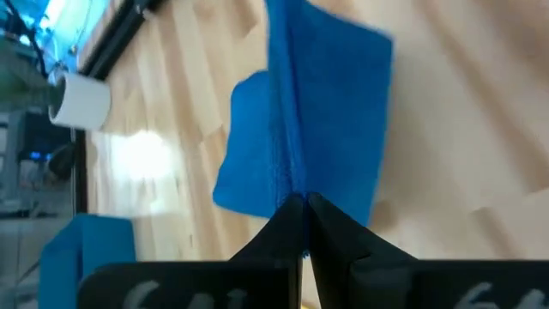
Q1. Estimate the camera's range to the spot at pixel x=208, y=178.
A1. 317 mm

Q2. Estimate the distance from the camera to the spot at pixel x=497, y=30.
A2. 166 mm

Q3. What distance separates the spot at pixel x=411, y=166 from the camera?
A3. 187 mm

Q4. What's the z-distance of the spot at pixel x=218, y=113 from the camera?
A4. 320 mm

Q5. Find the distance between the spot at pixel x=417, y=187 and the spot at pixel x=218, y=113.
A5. 222 mm

